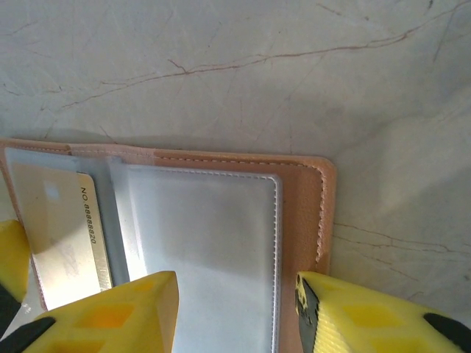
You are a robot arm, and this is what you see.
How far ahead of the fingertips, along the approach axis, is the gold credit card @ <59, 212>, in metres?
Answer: approx. 0.04 m
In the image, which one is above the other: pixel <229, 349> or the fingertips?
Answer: the fingertips
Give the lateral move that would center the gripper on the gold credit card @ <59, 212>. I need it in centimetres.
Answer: left 8 cm
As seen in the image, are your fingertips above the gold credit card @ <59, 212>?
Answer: no
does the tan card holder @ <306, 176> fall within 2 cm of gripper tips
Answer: no
